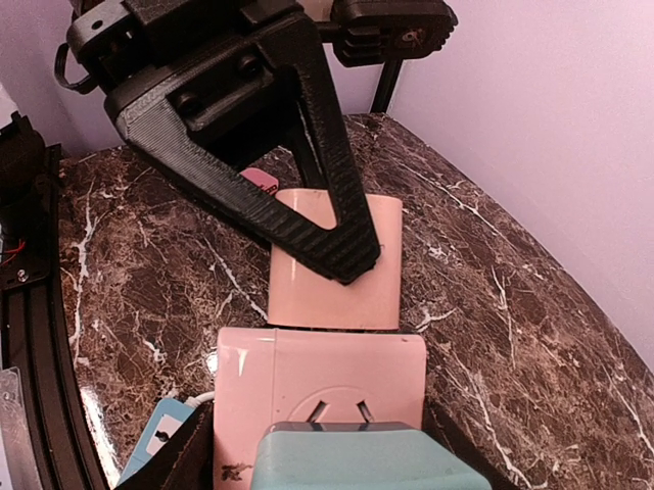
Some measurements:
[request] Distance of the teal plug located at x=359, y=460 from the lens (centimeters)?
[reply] 6.0 cm
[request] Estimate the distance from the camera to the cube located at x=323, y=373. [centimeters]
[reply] 8.9 cm
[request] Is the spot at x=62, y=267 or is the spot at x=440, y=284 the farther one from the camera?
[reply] The spot at x=440, y=284
